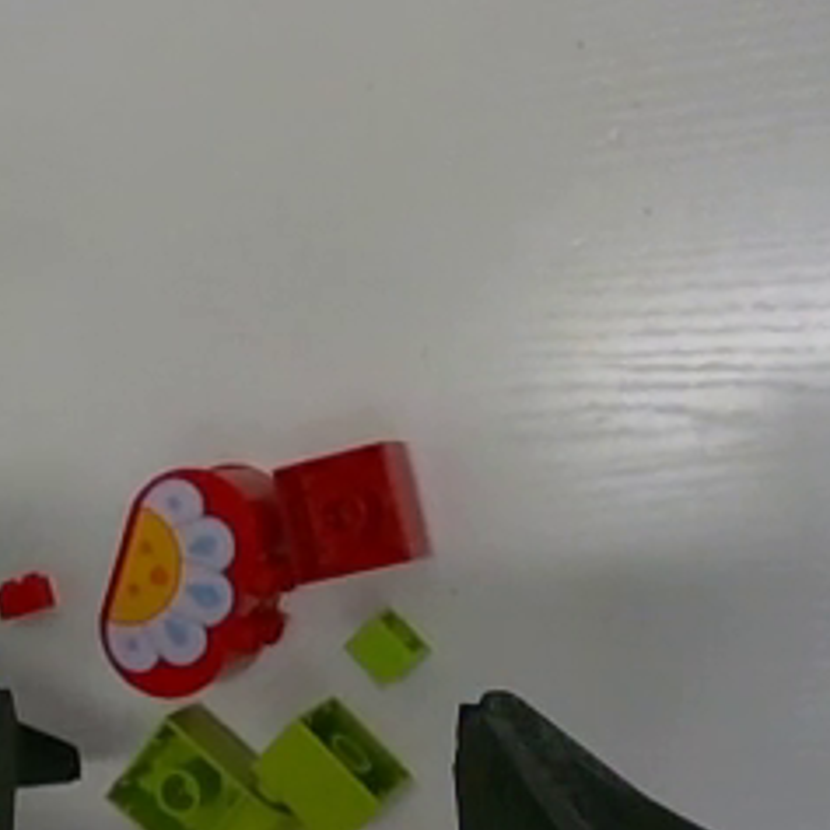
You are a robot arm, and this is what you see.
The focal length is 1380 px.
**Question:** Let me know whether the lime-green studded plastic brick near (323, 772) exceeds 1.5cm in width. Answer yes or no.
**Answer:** yes

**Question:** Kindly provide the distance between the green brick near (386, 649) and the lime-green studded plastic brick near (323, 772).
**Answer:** approximately 3.6cm

